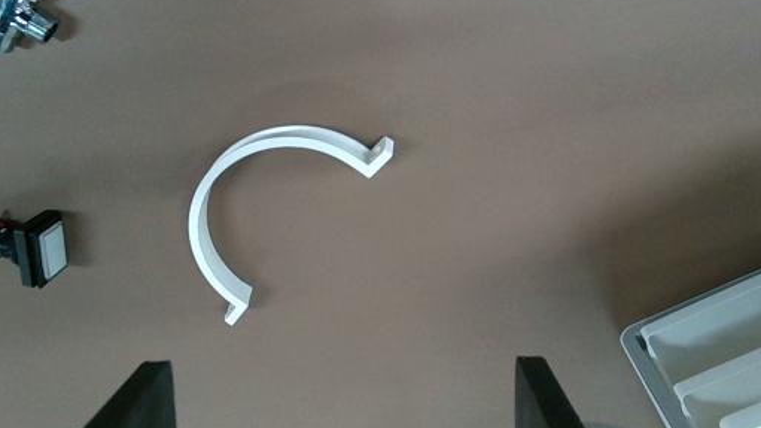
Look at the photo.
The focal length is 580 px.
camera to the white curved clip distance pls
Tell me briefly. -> About 41.7 cm from the camera.
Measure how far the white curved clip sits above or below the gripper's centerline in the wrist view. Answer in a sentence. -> Move 3.3 cm up.
